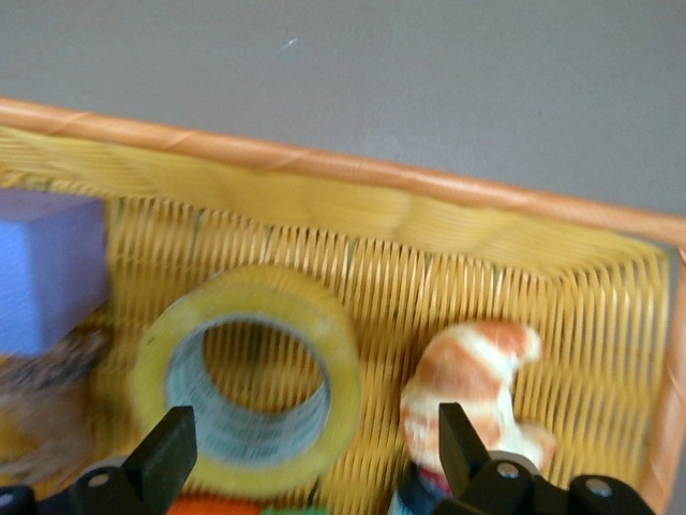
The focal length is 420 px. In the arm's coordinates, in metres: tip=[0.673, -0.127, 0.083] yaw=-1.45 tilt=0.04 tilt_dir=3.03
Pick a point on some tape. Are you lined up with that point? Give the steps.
Tape: at (341, 354)
Spot straight below the gripper: (322, 373)
Offset right in the image ~ 0.009 m
Offset up in the image ~ 0.009 m
Image right, in the arm's axes = (cos(yaw), sin(yaw)) = (cos(-1.45), sin(-1.45)) = (0.121, -0.993)
Image up, in the arm's axes = (-sin(yaw), cos(yaw)) = (0.993, 0.121)
Move = offset right * image right + offset up * image up = 0.009 * (0.121, -0.993) + 0.009 * (0.993, 0.121) = (0.010, -0.008) m
New position = tip + move = (0.673, -0.127) + (0.010, -0.008) = (0.683, -0.135) m
Length of the move = sqrt(0.010**2 + (-0.008)**2) = 0.013 m
Lined up (within 0.02 m)? 0.013 < 0.02, so yes
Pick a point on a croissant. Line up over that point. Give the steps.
Croissant: at (472, 370)
Spot straight below the gripper: (322, 373)
Offset right in the image ~ 0.073 m
Offset up in the image ~ -0.002 m
Image right, in the arm's axes = (cos(yaw), sin(yaw)) = (cos(-1.45), sin(-1.45)) = (0.121, -0.993)
Image up, in the arm's axes = (-sin(yaw), cos(yaw)) = (0.993, 0.121)
Move = offset right * image right + offset up * image up = 0.073 * (0.121, -0.993) + (-0.002) * (0.993, 0.121) = (0.007, -0.073) m
New position = tip + move = (0.673, -0.127) + (0.007, -0.073) = (0.680, -0.200) m
Length of the move = sqrt(0.007**2 + (-0.073)**2) = 0.073 m
Lined up before the move (within 0.02 m)? 0.073 >= 0.02, so no
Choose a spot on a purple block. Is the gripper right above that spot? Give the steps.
Purple block: at (43, 268)
Spot straight below the gripper: (322, 373)
Offset right in the image ~ -0.121 m
Offset up in the image ~ 0.053 m
Image right, in the arm's axes = (cos(yaw), sin(yaw)) = (cos(-1.45), sin(-1.45)) = (0.121, -0.993)
Image up, in the arm's axes = (-sin(yaw), cos(yaw)) = (0.993, 0.121)
Move = offset right * image right + offset up * image up = -0.121 * (0.121, -0.993) + 0.053 * (0.993, 0.121) = (0.038, 0.127) m
New position = tip + move = (0.673, -0.127) + (0.038, 0.127) = (0.711, 0.000) m
Length of the move = sqrt(0.038**2 + 0.127**2) = 0.133 m
Lined up (within 0.02 m)? 0.133 >= 0.02, so no
